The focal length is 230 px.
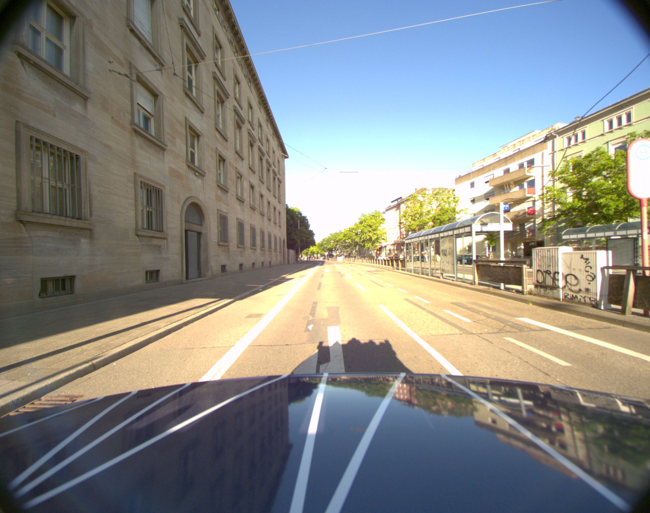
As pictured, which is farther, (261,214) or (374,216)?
(374,216)

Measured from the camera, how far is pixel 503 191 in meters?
34.3

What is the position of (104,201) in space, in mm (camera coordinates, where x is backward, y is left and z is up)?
(-7648, 7445, 1943)

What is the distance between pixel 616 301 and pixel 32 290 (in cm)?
1374

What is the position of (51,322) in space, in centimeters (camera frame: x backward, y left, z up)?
(-558, 671, -154)

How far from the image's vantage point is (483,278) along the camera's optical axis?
901 centimetres

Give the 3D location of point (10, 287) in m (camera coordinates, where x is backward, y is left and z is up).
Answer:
(-5.36, 7.42, -0.67)

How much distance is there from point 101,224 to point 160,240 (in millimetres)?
2509

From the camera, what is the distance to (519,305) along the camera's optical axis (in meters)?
6.65

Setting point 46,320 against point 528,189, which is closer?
point 46,320

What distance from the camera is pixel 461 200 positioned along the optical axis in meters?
41.3

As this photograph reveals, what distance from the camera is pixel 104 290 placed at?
24.9 ft

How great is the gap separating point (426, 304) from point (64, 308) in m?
10.7

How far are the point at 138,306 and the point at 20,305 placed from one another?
2.30 meters

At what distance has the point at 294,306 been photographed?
7844 mm

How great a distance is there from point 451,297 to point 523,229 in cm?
3357

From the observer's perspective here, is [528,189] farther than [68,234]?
Yes

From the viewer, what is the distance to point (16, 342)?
14.2 ft

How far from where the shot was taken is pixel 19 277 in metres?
5.52

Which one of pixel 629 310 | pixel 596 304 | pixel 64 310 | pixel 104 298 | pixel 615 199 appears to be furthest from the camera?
pixel 615 199

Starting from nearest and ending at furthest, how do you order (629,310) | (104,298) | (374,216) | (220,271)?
(629,310), (104,298), (220,271), (374,216)

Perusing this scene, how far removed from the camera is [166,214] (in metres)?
10.6

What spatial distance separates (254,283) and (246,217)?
948cm
